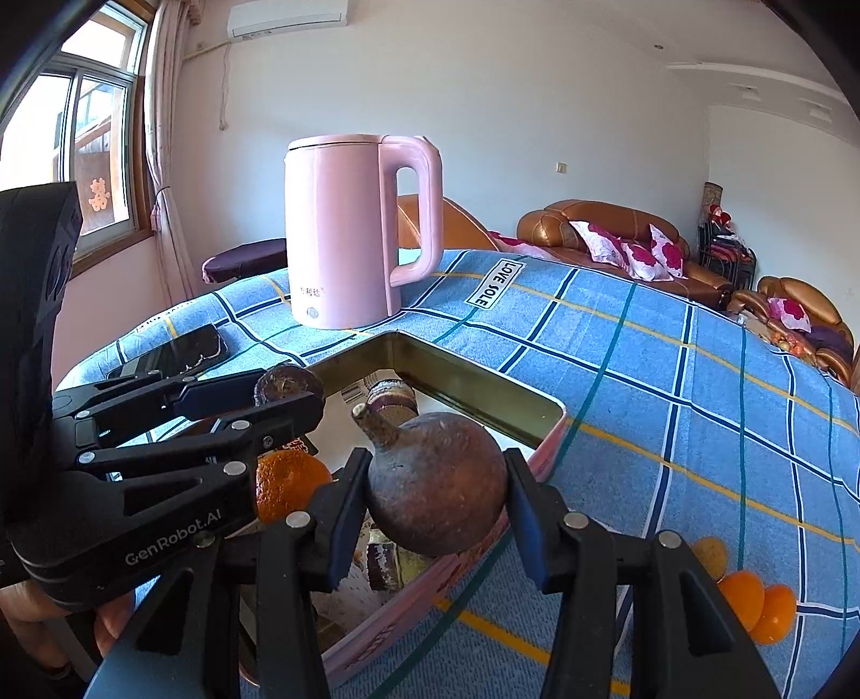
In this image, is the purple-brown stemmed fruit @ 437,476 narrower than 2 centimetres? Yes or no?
no

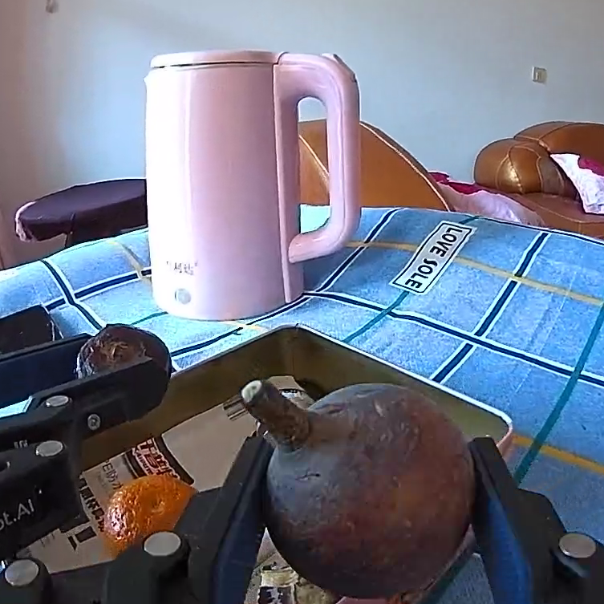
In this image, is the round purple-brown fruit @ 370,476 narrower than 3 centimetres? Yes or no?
no

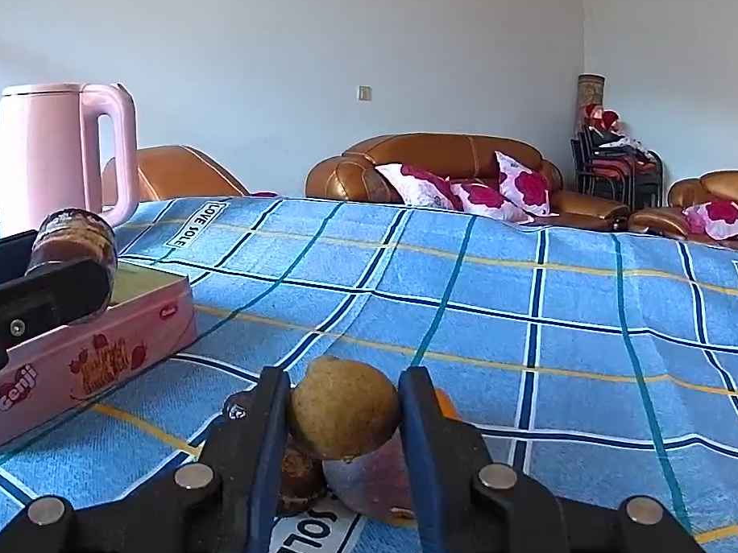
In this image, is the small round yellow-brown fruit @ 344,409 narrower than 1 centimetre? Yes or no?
no

